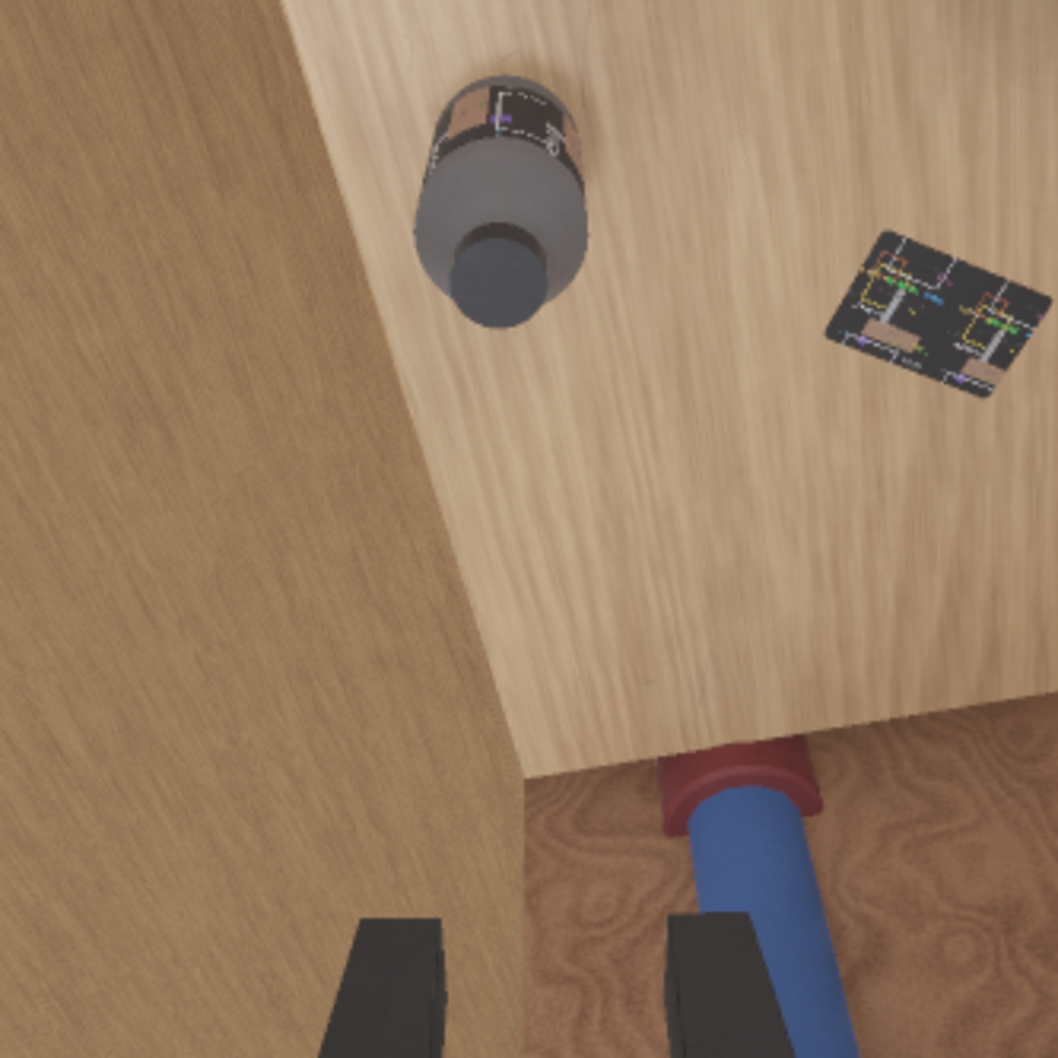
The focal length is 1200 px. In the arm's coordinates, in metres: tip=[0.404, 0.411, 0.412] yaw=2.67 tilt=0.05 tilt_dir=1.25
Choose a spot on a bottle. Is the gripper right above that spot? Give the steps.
Bottle: at (503, 201)
Spot straight below the gripper: (538, 58)
Offset right in the image ≈ -0.011 m
Offset up in the image ≈ -0.018 m
Image right, in the arm's axes = (cos(yaw), sin(yaw)) = (cos(2.67), sin(2.67)) = (-0.891, 0.454)
Image up, in the arm's axes = (-sin(yaw), cos(yaw)) = (-0.454, -0.891)
Move = offset right × image right + offset up × image up = -0.011 × (-0.891, 0.454) + (-0.018) × (-0.454, -0.891) = (0.018, 0.011) m
New position = tip + move = (0.404, 0.411) + (0.018, 0.011) = (0.422, 0.422) m
Length of the move = √(0.018² + 0.011²) = 0.021 m
Lined up (within 0.02 m)? 0.021 ≥ 0.02, so no
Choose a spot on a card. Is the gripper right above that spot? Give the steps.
Card: at (935, 316)
Spot straight below the gripper: (538, 58)
Offset right in the image ≈ 0.171 m
Offset up in the image ≈ -0.111 m
Image right, in the arm's axes = (cos(yaw), sin(yaw)) = (cos(2.67), sin(2.67)) = (-0.891, 0.454)
Image up, in the arm's axes = (-sin(yaw), cos(yaw)) = (-0.454, -0.891)
Move = offset right × image right + offset up × image up = 0.171 × (-0.891, 0.454) + (-0.111) × (-0.454, -0.891) = (-0.102, 0.177) m
New position = tip + move = (0.404, 0.411) + (-0.102, 0.177) = (0.302, 0.588) m
Length of the move = √((-0.102)² + 0.177²) = 0.204 m
Lined up (within 0.02 m)? 0.204 ≥ 0.02, so no
